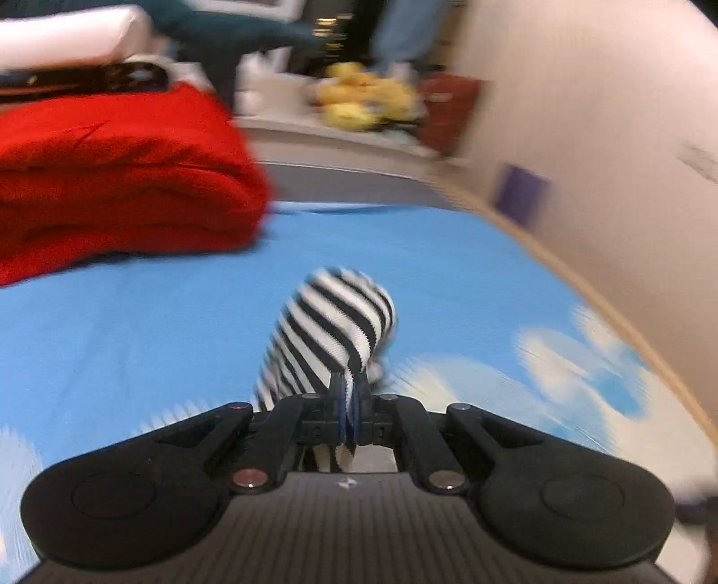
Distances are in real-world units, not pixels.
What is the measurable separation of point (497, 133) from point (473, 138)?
11.0 centimetres

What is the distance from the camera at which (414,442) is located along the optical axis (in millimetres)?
74

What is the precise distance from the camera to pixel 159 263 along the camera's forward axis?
43.5cm

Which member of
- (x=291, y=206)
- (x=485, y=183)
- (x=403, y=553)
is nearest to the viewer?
(x=403, y=553)

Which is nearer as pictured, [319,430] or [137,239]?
[319,430]

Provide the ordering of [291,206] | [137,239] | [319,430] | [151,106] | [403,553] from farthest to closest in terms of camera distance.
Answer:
[291,206] > [137,239] > [151,106] > [319,430] > [403,553]

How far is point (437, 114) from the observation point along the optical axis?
118.9cm

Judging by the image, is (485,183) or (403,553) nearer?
(403,553)

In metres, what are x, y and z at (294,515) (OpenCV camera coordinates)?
(-0.010, 0.038, 0.049)

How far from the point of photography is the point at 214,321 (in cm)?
38.8

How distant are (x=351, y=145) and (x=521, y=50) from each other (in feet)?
2.876

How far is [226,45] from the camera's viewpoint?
1.462 ft

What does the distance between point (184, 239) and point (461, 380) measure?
450mm

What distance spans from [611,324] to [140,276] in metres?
1.067

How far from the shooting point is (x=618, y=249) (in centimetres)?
95.4

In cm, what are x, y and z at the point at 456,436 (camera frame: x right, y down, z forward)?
(2.8, 3.7, 8.1)

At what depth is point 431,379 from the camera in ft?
1.359

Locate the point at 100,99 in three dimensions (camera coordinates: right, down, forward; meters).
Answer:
(-0.322, -0.255, 0.276)

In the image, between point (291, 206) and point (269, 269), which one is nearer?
point (269, 269)

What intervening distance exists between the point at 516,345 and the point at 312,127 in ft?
2.631

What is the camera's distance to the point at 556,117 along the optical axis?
1072 mm

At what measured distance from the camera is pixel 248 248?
20.90 inches

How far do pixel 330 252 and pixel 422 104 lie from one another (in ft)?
3.170
